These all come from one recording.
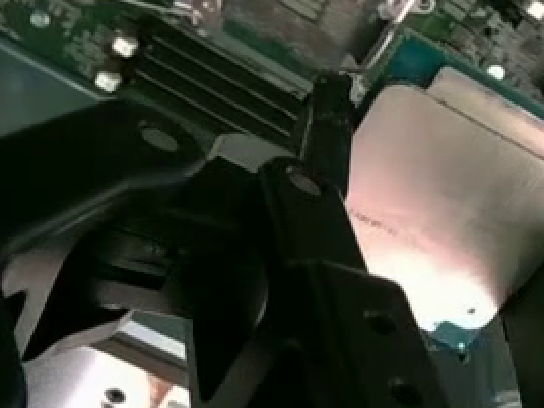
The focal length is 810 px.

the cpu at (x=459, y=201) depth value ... 141 mm
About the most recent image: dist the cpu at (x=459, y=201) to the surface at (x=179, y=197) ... 56 mm
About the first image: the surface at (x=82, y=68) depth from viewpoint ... 401 mm
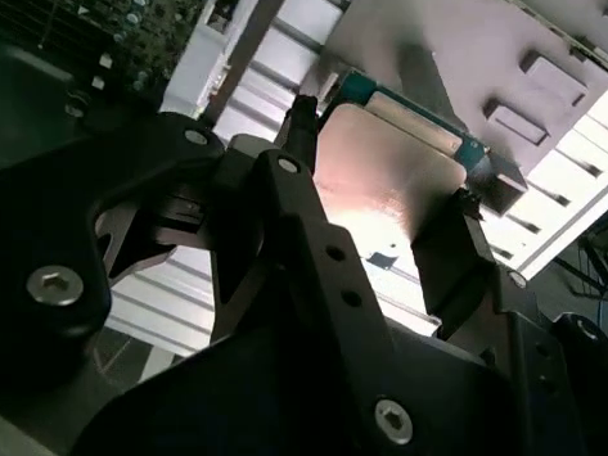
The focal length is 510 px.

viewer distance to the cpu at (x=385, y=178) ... 139 mm
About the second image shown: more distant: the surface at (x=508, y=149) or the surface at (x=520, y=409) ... the surface at (x=508, y=149)
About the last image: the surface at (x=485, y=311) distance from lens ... 109 mm
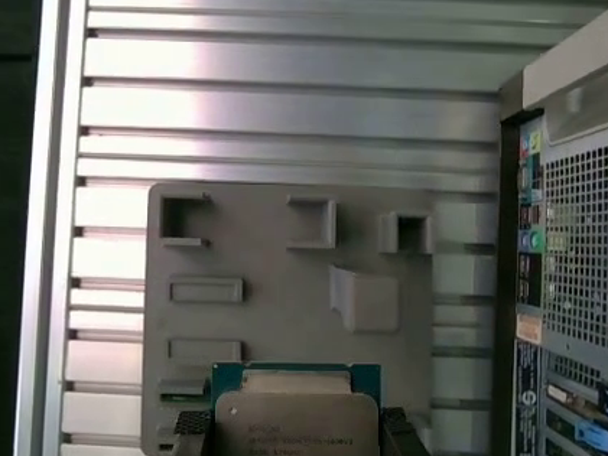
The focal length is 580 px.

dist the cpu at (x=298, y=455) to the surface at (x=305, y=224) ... 294 mm
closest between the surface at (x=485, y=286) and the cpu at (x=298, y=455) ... the cpu at (x=298, y=455)
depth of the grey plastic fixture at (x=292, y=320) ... 435 mm
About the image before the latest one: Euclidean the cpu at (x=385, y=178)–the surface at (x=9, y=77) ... 339 mm
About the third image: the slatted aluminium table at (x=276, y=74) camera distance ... 447 mm
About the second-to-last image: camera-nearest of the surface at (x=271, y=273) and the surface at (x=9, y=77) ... the surface at (x=271, y=273)
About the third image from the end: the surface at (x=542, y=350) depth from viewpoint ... 134 mm
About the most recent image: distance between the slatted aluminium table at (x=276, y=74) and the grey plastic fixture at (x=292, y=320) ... 191 mm
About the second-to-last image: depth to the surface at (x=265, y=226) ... 97 mm
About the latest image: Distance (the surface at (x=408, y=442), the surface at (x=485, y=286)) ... 335 mm
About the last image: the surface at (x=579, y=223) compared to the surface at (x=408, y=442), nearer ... the surface at (x=408, y=442)
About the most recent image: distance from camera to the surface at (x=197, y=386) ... 408 mm
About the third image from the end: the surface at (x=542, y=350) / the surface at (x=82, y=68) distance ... 313 mm
